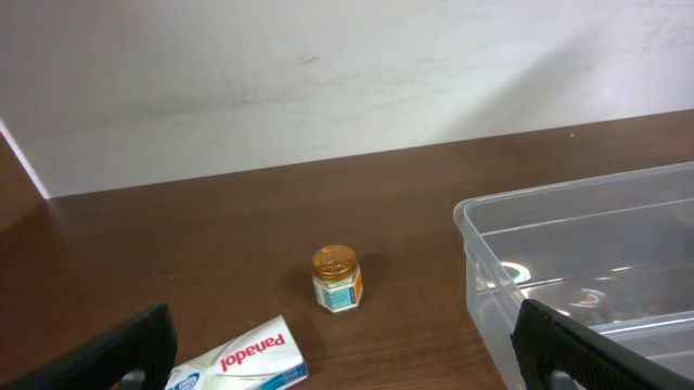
In the displayed image, does the jar lie down or up relative to the box near (256,362)?
Answer: up
Is the box near (256,362) currently to the left of your hand? Yes or no?
Answer: yes
Does the gripper undershoot the jar with its fingertips when it advances 34 centimetres in its pointing direction? Yes or no?
Answer: no
